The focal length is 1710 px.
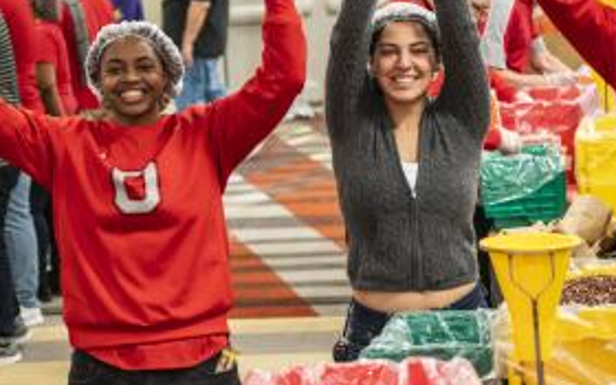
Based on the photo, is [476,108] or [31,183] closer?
[476,108]

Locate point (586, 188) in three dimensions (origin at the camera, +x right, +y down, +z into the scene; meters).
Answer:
(1.02, -0.02, 6.31)

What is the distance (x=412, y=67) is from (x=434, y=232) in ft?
1.27

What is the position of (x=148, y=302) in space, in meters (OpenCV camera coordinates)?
(-0.34, 0.24, 3.67)

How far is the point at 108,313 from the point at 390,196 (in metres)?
0.73

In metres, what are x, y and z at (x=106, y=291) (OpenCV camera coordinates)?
(-0.44, 0.21, 3.69)

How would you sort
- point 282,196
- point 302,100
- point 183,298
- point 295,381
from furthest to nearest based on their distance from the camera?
point 302,100 → point 282,196 → point 183,298 → point 295,381

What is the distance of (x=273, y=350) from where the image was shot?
7679 mm

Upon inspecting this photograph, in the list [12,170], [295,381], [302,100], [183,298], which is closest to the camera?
[295,381]

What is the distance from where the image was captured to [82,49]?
977 centimetres

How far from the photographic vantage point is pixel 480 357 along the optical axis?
10.3 ft

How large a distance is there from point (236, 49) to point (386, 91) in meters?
13.1

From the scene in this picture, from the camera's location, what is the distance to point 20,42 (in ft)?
25.8

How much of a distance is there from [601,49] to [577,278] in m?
0.62

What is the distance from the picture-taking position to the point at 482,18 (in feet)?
23.2

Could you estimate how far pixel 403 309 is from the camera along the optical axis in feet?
13.0

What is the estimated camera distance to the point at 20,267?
8454mm

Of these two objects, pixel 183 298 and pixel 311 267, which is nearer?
pixel 183 298

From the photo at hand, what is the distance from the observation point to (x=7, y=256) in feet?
26.2

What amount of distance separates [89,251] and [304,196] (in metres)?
8.70

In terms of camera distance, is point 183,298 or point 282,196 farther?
point 282,196

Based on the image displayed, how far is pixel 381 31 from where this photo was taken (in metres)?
4.03

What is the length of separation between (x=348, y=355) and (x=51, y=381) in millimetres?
3718
